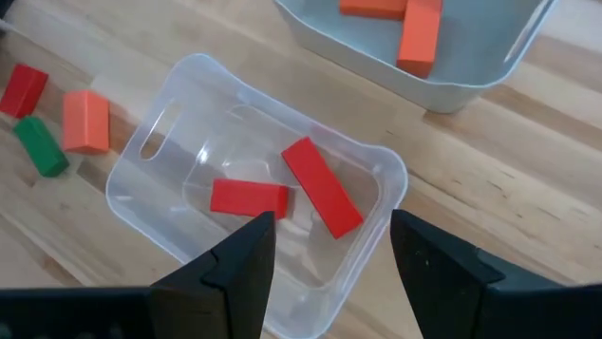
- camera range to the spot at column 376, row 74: 26 centimetres
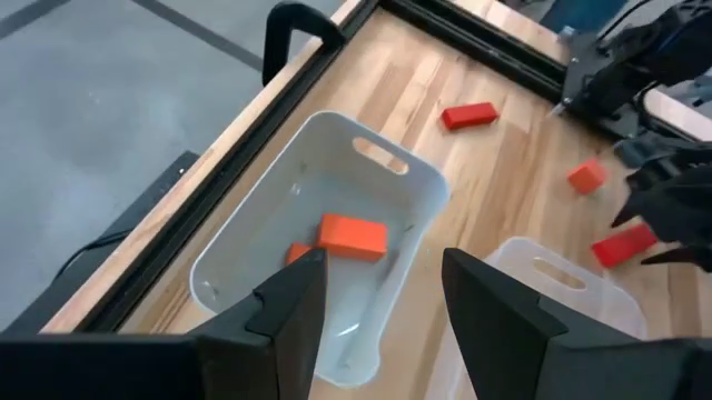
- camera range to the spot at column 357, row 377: 25 centimetres
